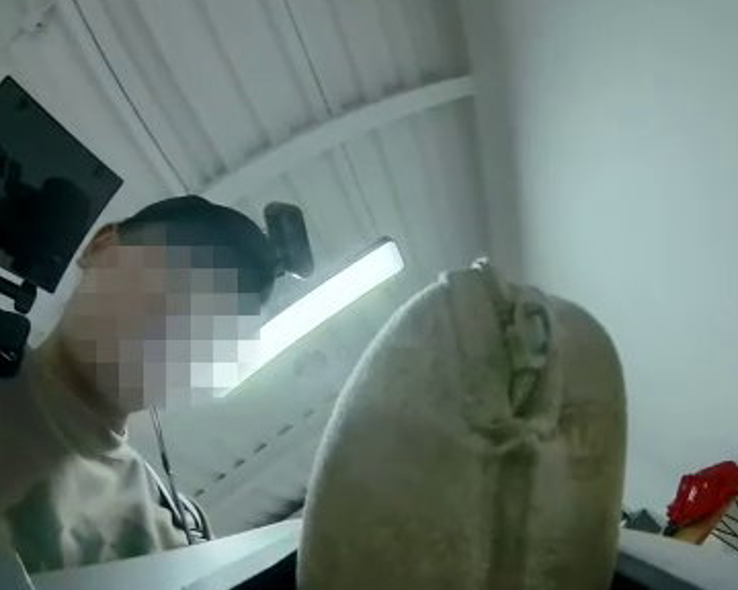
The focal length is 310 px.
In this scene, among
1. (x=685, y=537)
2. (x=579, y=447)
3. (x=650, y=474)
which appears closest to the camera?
(x=579, y=447)

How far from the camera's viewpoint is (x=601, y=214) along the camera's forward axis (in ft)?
3.714

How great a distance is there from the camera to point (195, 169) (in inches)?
54.11

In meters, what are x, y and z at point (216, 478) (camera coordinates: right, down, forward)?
(-1.368, 1.463, 2.266)

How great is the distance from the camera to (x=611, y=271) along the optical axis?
1204 mm

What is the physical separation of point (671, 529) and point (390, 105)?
250.3cm

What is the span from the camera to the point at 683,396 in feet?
3.206

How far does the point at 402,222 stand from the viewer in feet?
6.380

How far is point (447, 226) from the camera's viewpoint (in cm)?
208.3

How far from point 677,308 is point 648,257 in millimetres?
252

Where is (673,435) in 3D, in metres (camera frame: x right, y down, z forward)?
(1.683, 0.697, 1.085)

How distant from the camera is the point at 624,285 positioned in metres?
1.164

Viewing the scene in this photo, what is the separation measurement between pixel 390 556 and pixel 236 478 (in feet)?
9.706

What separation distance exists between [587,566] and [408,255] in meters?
2.083

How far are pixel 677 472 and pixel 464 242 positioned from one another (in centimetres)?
214.2

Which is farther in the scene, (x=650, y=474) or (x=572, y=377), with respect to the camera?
(x=650, y=474)

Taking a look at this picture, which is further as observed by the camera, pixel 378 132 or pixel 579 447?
pixel 378 132

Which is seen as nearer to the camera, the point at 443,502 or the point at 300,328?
the point at 443,502

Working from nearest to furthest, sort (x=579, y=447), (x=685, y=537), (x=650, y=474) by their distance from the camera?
(x=579, y=447) < (x=685, y=537) < (x=650, y=474)

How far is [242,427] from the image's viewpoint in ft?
7.110

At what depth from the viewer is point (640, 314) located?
1.118 m

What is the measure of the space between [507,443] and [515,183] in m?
1.827

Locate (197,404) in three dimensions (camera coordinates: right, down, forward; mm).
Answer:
(-1172, 673, 1920)
